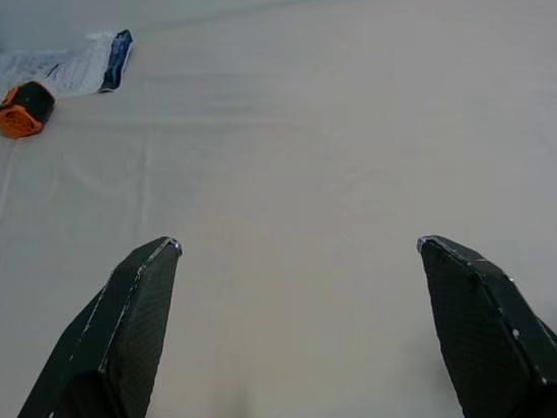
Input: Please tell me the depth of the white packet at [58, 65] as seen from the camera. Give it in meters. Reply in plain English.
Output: In camera coordinates, the white packet at [58, 65] has a depth of 0.892 metres.
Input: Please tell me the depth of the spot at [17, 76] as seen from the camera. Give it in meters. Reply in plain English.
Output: In camera coordinates, the spot at [17, 76] has a depth of 0.879 metres.
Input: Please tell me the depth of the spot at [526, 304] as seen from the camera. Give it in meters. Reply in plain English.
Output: In camera coordinates, the spot at [526, 304] has a depth of 0.078 metres.
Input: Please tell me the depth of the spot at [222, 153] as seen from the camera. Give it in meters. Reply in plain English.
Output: In camera coordinates, the spot at [222, 153] has a depth of 0.609 metres.
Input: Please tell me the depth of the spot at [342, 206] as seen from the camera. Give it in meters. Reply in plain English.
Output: In camera coordinates, the spot at [342, 206] has a depth of 0.502 metres.
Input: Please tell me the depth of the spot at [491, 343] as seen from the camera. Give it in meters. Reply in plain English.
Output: In camera coordinates, the spot at [491, 343] has a depth of 0.077 metres.
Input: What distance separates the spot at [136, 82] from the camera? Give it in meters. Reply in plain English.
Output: Measured from the camera, the spot at [136, 82] is 0.797 metres away.
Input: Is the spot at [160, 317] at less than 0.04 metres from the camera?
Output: no
